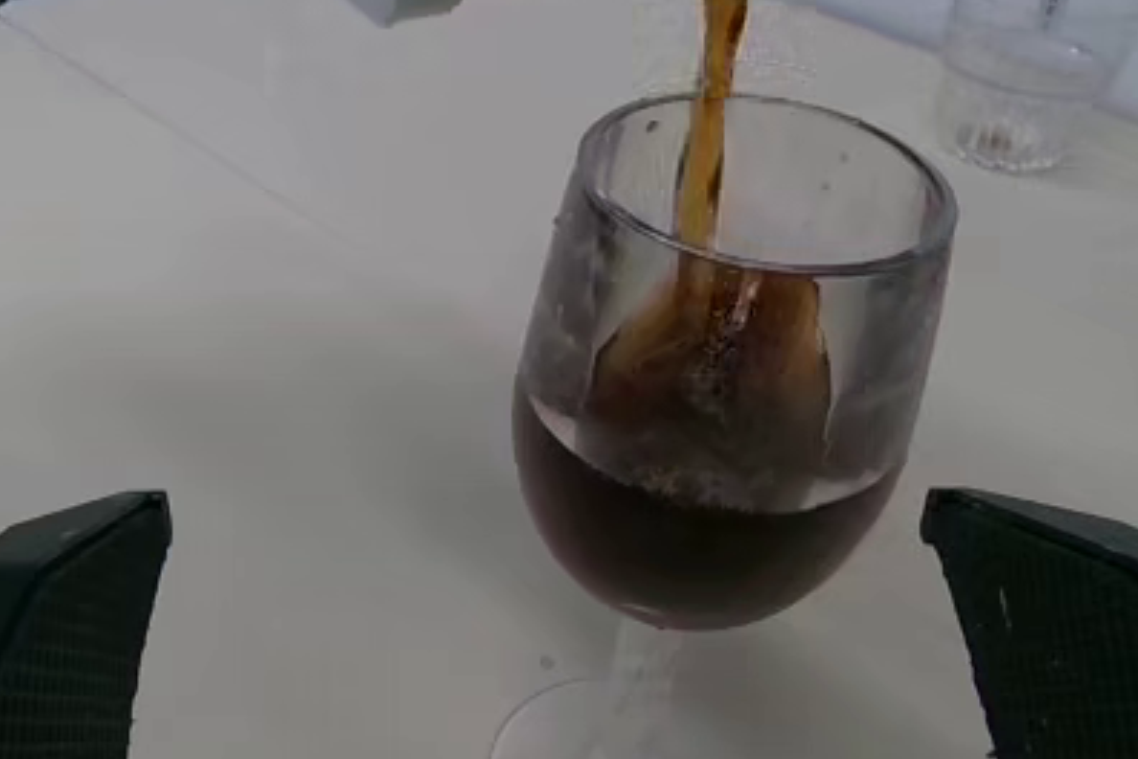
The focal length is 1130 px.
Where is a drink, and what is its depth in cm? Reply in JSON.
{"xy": [682, 562], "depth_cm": 19.0}
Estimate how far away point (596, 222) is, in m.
0.174
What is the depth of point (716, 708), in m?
0.316
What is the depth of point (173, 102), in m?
0.618
